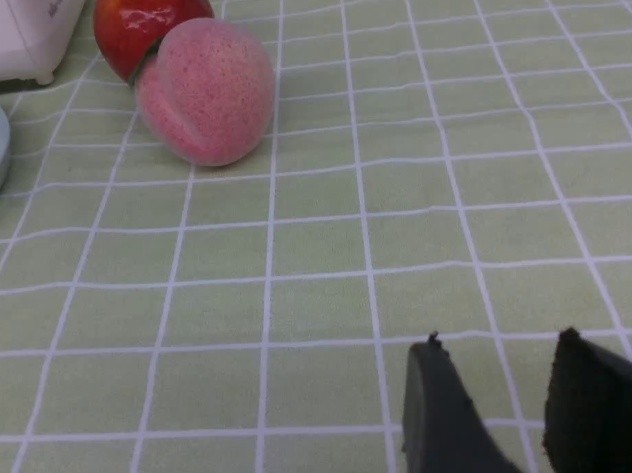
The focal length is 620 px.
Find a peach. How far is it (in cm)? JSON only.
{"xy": [206, 78], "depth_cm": 32.2}
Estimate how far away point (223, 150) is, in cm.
33.8
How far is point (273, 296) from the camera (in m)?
0.289
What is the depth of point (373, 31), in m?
0.454
